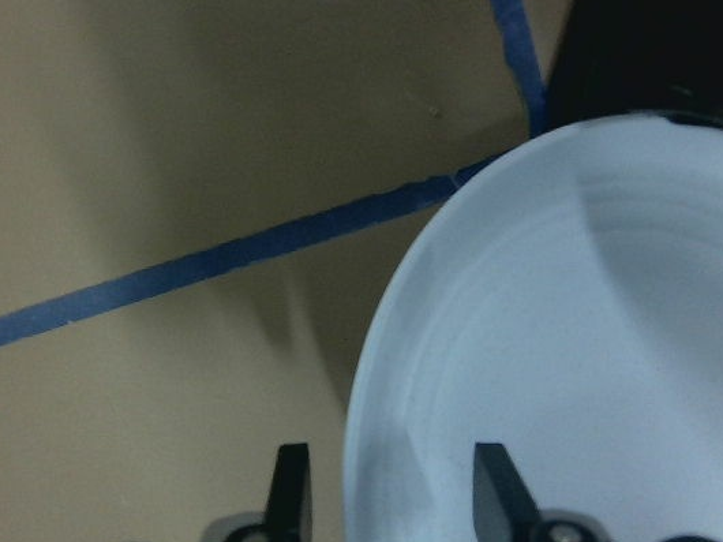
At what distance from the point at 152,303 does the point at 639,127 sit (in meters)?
0.157

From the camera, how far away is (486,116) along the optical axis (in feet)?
0.666

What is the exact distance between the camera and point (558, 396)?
194 millimetres

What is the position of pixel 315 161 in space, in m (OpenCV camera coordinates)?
(-0.015, -0.035, 0.202)

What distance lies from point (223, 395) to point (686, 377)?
14.9cm

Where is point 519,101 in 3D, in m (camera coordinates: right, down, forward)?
(0.050, -0.054, 0.203)

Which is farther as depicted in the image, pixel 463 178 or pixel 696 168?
pixel 463 178

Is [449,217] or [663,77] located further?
[663,77]

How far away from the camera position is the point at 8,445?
21.5cm

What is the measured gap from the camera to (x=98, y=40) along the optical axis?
19.0 cm

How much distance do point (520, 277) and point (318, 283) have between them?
66 mm

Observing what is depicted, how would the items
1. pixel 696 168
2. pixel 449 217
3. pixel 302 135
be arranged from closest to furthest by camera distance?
pixel 449 217
pixel 696 168
pixel 302 135

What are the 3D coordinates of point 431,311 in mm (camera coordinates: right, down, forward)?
(19, 11, 171)

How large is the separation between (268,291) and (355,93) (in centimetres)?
7.0

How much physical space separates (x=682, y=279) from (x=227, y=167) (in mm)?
144

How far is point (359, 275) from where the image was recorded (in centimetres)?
21.1

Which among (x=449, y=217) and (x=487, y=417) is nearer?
(x=449, y=217)

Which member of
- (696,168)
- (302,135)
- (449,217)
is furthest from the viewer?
(302,135)

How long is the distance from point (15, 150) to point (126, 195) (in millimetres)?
36

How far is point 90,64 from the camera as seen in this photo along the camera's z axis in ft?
0.627

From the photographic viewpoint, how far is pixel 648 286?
192 millimetres

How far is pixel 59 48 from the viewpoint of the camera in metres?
0.189

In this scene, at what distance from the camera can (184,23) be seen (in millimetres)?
191
